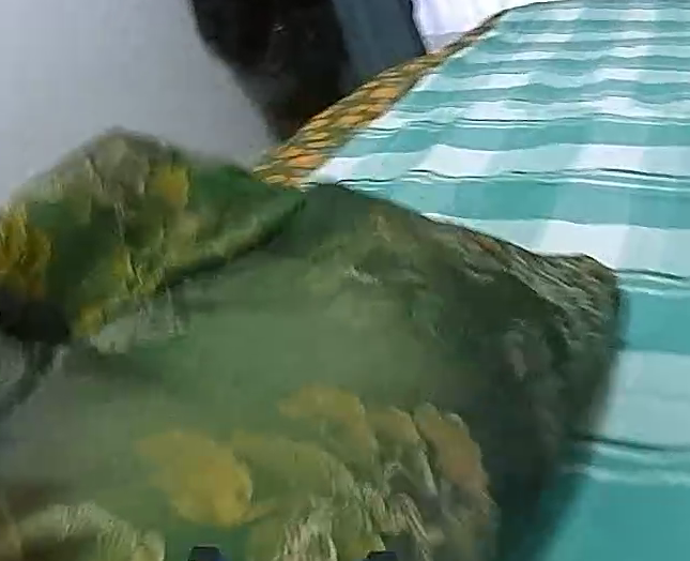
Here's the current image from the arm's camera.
Say how much deeper the spot at pixel (x=628, y=269) sits than the spot at pixel (x=665, y=483). (in m) Reply in plain English.
The extra depth of the spot at pixel (x=628, y=269) over the spot at pixel (x=665, y=483) is 0.177 m.
Now determine: the spot at pixel (x=67, y=272) or the spot at pixel (x=551, y=559), which is farther from the camera? Reply in plain English.
Comparing the spot at pixel (x=67, y=272) with the spot at pixel (x=551, y=559), the object at greater depth is the spot at pixel (x=67, y=272).
I'd like the distance from the camera to the spot at pixel (x=173, y=2). (in m) Reply in plain English.
In this image, the depth of the spot at pixel (x=173, y=2) is roughly 2.126 m.
The spot at pixel (x=550, y=30) is it farther from camera than the spot at pixel (x=441, y=111)?
yes
Give an estimate of the distance between the spot at pixel (x=441, y=111) and the spot at pixel (x=628, y=269). (in m) Reply in plain English.
The segment joining the spot at pixel (x=441, y=111) and the spot at pixel (x=628, y=269) has a length of 0.500 m.
